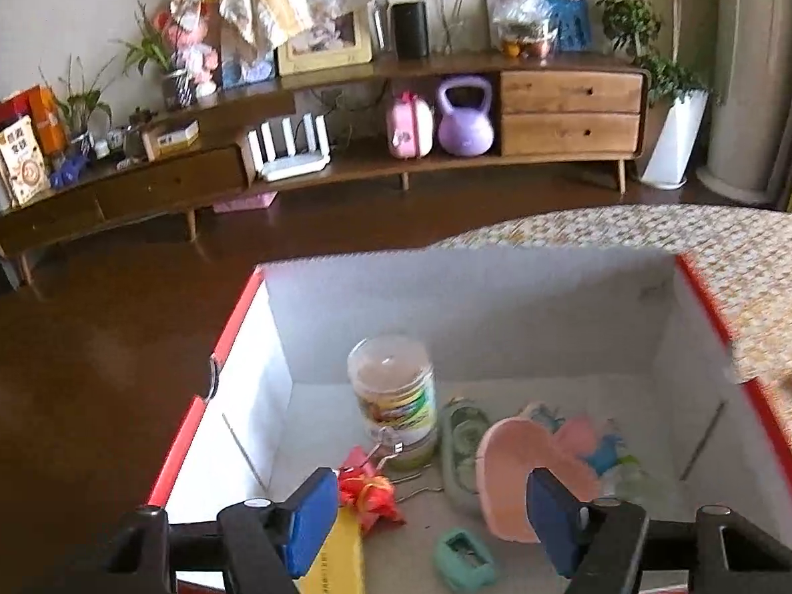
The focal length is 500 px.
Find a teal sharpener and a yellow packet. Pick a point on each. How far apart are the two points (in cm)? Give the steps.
Teal sharpener: pixel (464, 558), depth ≈ 25.2 cm
Yellow packet: pixel (335, 565), depth ≈ 23.2 cm
Offset in the image plane ≈ 6.6 cm
Depth offset = 25.2 − 23.2 = 2.0 cm
Distance = √(offset in the image plane² + depth offset²) = √(6.6² + 2.0²) = 6.9 cm
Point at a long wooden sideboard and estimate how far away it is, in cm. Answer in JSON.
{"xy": [372, 161], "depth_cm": 160.4}
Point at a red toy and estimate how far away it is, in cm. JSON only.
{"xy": [367, 490], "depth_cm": 26.5}
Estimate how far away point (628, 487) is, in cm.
27.2
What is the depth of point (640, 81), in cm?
138.8
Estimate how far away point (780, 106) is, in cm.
131.8
